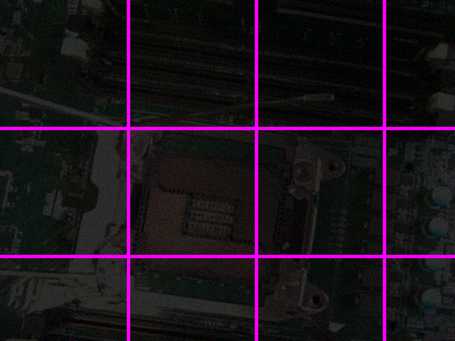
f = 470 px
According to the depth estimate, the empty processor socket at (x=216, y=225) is 7.7 inches from the camera.
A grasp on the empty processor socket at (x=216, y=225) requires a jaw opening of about 2.3 inches.
